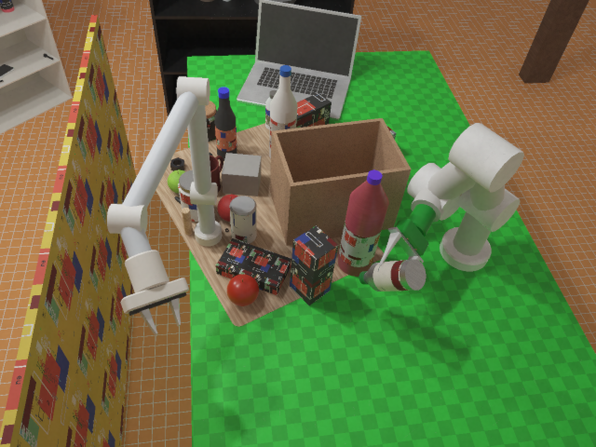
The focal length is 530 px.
Input: Does the spot at pixel (161, 189) lie farther from the camera than the box @ (254, 264)?
a. No
b. Yes
Output: b.
Input: What depth would a depth sensor at the camera report for the can @ (243, 219)?
a. 0.6 feet
b. 4.2 feet
c. 2.2 feet
d. 1.1 feet
Output: b.
Input: Give an estimate of the distance between the can @ (243, 219) and the box @ (254, 264).
a. 0.7 feet
b. 0.4 feet
Output: b.
Input: Could you estimate how far the bottle @ (225, 125) is from the camera?
a. 19.6 feet
b. 4.8 feet
c. 7.7 feet
d. 12.3 feet
Output: b.
Input: With the spot at pixel (572, 377) as zero, what's the depth of the spot at pixel (76, 166)?
a. 3.2 feet
b. 1.5 feet
c. 0.7 feet
d. 6.9 feet
Output: c.
